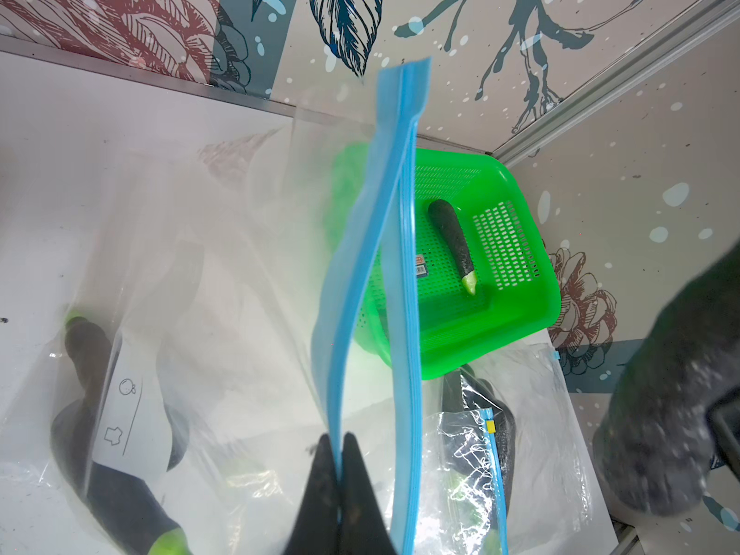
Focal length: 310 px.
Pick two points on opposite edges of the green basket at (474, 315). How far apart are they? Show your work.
Physical size ≈ 29.2 cm
Edges: (481, 155), (492, 350)
Size in the image = √((492 − 481)² + (350 − 155)²) = 195 px
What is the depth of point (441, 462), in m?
0.384
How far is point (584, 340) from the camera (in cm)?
61.8
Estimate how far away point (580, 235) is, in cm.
61.7
